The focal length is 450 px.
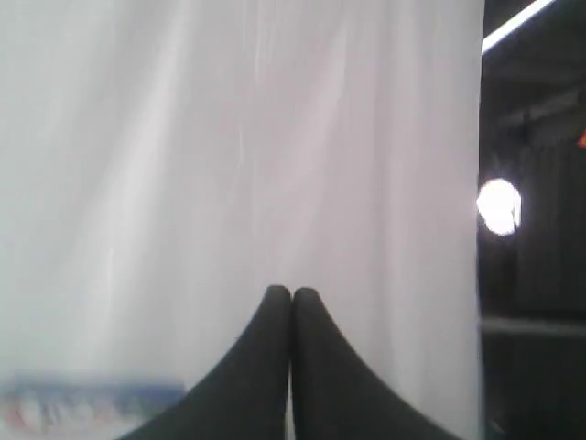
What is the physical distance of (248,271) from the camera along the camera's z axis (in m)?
0.668

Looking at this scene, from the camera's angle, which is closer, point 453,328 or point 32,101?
point 32,101

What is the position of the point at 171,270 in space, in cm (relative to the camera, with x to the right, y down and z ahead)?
(-17.0, 9.9, 64.0)

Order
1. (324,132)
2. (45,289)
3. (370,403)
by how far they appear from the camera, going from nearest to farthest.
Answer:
1. (370,403)
2. (45,289)
3. (324,132)

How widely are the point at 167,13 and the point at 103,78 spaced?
0.130 meters

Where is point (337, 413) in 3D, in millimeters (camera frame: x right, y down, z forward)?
(7, 31, 66)

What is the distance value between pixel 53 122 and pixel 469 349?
28.51 inches

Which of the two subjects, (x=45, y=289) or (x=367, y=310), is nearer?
(x=45, y=289)

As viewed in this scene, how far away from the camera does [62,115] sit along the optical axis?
0.614 metres

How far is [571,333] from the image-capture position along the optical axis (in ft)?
4.493

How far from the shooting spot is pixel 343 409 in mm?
67

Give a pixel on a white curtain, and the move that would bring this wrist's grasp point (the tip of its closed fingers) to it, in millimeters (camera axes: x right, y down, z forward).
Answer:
(229, 137), offset (-92, -125, 550)

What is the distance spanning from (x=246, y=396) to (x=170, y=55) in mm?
650

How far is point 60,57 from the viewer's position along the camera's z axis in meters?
0.617

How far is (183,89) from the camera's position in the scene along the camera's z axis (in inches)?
25.80

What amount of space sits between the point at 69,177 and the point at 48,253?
0.104 meters

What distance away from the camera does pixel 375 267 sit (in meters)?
0.722

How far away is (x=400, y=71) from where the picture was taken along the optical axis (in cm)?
75.1
